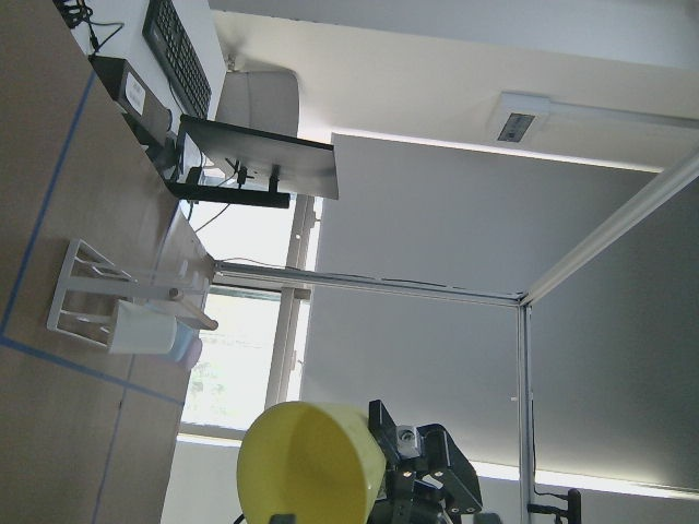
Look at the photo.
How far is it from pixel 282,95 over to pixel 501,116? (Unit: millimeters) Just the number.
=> 1124
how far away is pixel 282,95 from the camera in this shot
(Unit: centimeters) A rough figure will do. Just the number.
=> 252
